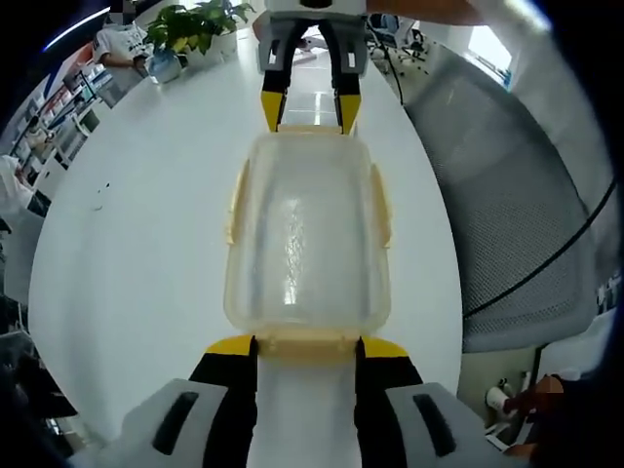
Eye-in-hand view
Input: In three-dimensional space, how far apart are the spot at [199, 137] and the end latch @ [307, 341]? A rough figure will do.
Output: 34 cm.
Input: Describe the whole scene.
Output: A clear plastic box with yellowish latches is held between two grippers with yellow tips, above a white table. A leafy plant stands at the far end of the table, and a grey mesh chair is on the right. The background looks like an office or lab, with people and shelves on the left.
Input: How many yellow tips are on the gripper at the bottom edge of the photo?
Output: Two
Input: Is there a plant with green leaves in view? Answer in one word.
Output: Yes
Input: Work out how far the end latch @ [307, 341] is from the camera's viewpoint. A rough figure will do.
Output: 10 cm.
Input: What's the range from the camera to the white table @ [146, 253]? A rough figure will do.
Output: 20 cm.
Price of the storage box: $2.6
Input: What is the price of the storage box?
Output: $2.6
